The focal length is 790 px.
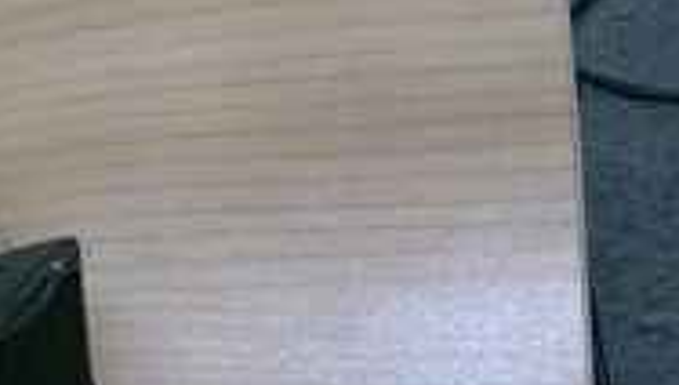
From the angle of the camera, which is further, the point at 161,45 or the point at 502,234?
the point at 161,45

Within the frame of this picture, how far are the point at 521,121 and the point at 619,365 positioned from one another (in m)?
0.685

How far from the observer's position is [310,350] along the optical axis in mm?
124

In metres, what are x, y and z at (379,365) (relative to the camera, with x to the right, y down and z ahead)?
(0.006, 0.027, 0.121)

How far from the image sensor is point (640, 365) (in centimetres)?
74.9

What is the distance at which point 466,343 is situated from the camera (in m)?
0.120

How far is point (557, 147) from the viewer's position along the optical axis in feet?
0.438

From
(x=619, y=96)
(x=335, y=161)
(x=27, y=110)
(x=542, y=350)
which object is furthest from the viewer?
(x=619, y=96)

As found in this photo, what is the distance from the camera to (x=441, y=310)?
12.3 cm

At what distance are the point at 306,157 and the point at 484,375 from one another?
1.99 inches

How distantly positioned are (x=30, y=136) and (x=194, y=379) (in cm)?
6.5

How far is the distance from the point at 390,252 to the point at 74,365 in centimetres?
5.9

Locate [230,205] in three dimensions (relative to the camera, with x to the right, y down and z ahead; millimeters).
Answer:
(-19, 2, 141)

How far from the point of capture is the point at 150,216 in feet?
0.471

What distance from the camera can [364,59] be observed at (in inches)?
5.94

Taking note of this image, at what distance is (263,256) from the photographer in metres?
0.135

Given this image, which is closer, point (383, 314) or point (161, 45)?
point (383, 314)

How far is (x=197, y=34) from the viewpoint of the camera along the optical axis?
0.536 feet

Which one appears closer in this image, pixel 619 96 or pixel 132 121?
pixel 132 121

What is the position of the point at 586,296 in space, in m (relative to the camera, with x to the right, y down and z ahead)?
(0.038, 0.016, 0.120)

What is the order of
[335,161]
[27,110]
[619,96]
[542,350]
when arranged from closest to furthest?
1. [542,350]
2. [335,161]
3. [27,110]
4. [619,96]

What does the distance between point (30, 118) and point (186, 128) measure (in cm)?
3.5

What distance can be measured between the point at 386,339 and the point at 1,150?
8.9 centimetres
